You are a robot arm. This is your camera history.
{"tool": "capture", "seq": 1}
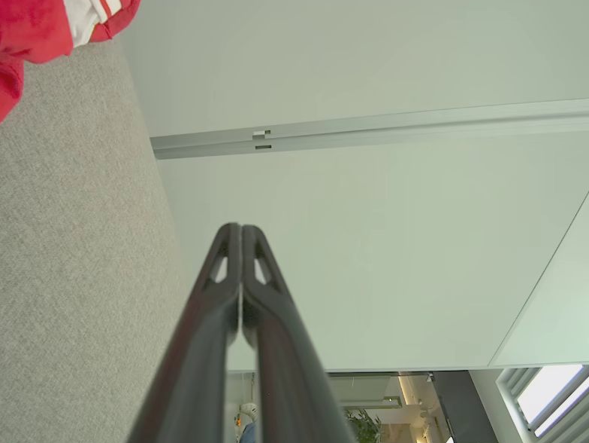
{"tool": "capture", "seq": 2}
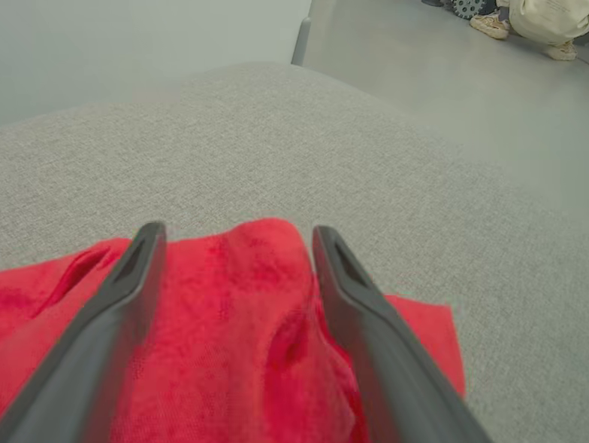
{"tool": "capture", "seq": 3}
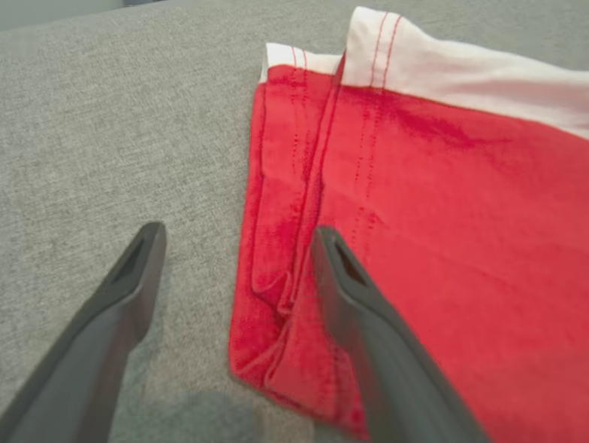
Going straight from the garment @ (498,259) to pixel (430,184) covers 0.03m.
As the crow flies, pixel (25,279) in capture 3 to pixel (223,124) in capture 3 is 0.09m.
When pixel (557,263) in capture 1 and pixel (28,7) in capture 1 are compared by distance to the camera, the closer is pixel (28,7) in capture 1.
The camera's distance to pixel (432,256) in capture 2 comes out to 0.25m.
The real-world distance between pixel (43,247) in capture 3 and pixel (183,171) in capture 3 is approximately 0.05m.
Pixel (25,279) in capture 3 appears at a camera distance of 0.09m.
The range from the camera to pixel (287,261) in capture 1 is 0.99m.
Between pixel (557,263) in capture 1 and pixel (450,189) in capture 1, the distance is 0.42m.
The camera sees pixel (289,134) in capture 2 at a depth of 0.31m.
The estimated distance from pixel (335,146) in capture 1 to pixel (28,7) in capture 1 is 0.70m.
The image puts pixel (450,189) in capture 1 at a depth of 0.86m.
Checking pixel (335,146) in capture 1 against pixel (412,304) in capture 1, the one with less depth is pixel (335,146) in capture 1.
